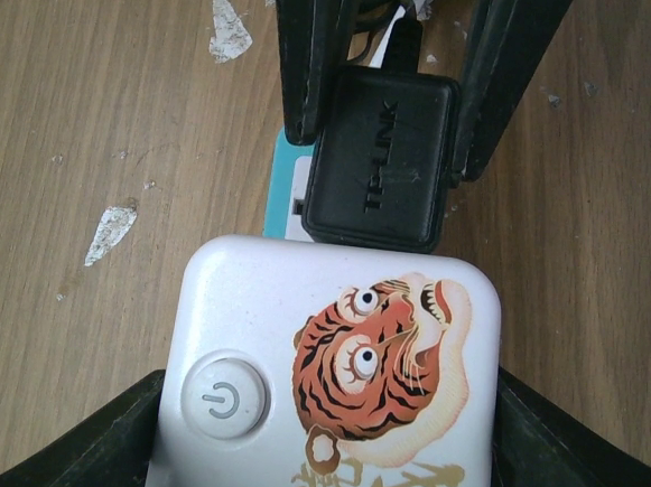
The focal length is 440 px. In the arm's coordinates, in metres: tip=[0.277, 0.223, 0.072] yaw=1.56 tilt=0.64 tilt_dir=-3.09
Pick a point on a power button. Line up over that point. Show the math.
Power button: pixel (224, 391)
Where the gripper would land: (322, 391)
Offset right in the picture ≈ -0.014 m
Offset up in the picture ≈ 0.004 m
Picture right, in the arm's axes = (cos(yaw), sin(yaw)) = (cos(1.56), sin(1.56)) = (0.011, 1.000)
Picture up, in the arm's axes = (-sin(yaw), cos(yaw)) = (-1.000, 0.011)
Move = offset right × picture right + offset up × picture up = -0.014 × (0.011, 1.000) + 0.004 × (-1.000, 0.011) = (-0.004, -0.014) m
New position = tip + move = (0.277, 0.223) + (-0.004, -0.014) = (0.273, 0.209) m
Distance to move = √((-0.004)² + (-0.014)²) = 0.015 m
Lined up before moving (within 0.02 m)? 0.015 < 0.02, so yes
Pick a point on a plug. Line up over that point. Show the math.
Plug: pixel (379, 180)
Where the gripper would land: (322, 391)
Offset right in the picture ≈ 0.013 m
Offset up in the picture ≈ 0.040 m
Picture right, in the arm's axes = (cos(yaw), sin(yaw)) = (cos(1.56), sin(1.56)) = (0.011, 1.000)
Picture up, in the arm's axes = (-sin(yaw), cos(yaw)) = (-1.000, 0.011)
Move = offset right × picture right + offset up × picture up = 0.013 × (0.011, 1.000) + 0.040 × (-1.000, 0.011) = (-0.040, 0.013) m
New position = tip + move = (0.277, 0.223) + (-0.040, 0.013) = (0.237, 0.236) m
Distance to move = √((-0.040)² + 0.013²) = 0.042 m
Lined up before moving (within 0.02 m)? 0.042 ≥ 0.02, so no
